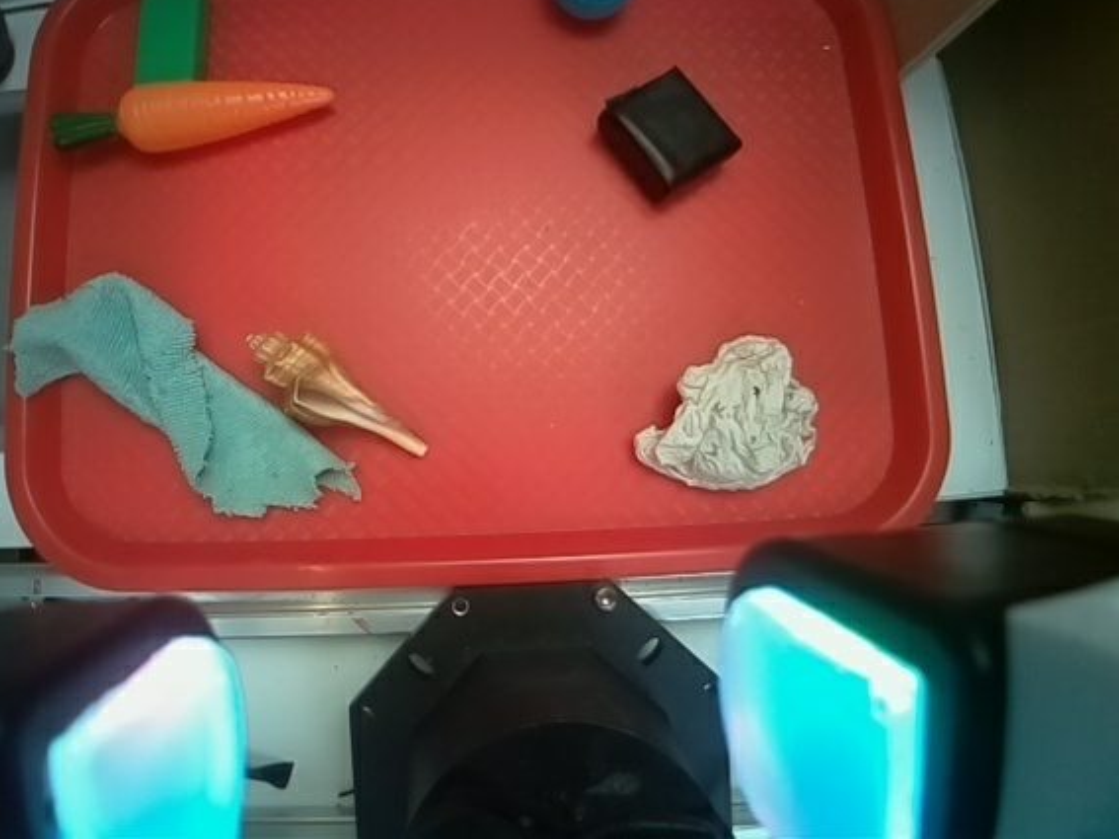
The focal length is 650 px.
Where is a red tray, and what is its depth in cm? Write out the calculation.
Position in the image: (478, 522)
Opposite edges: (14, 270), (923, 240)
Apparent span = √((923 − 14)² + (270 − 240)²) = 909 px
True span ≈ 40.5 cm
Depth = focal length × true span / apparent span = 650 × 40.5 / 909 = 29.0 cm
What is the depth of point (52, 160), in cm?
28.3
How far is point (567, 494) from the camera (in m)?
0.283
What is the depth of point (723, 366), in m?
0.274
